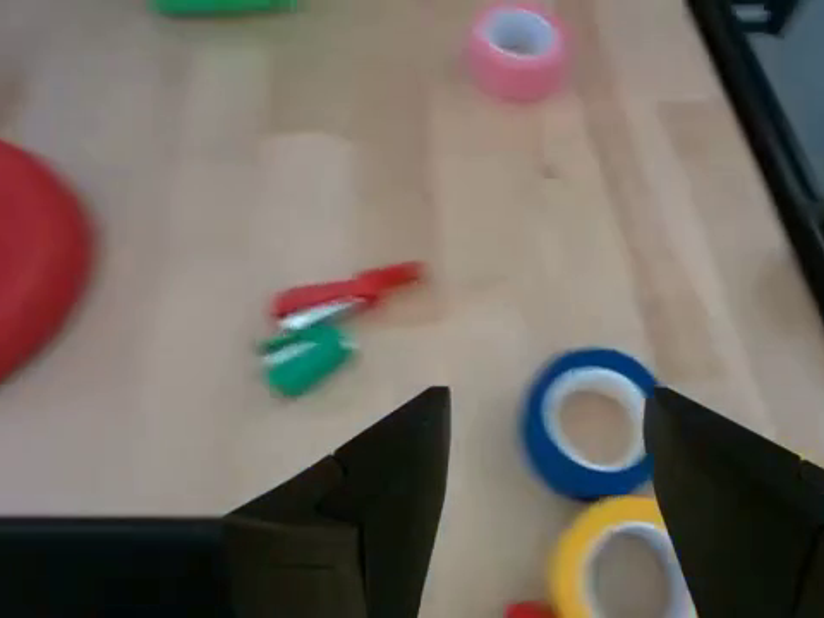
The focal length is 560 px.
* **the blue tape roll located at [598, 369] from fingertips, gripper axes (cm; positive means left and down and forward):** (-3.6, 5.2, 12.8)
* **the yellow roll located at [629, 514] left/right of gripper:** right
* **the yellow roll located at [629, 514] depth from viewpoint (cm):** 21.9
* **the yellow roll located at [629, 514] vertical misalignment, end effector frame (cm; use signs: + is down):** 9.3
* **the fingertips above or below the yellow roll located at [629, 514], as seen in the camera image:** above
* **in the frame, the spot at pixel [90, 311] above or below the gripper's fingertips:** above
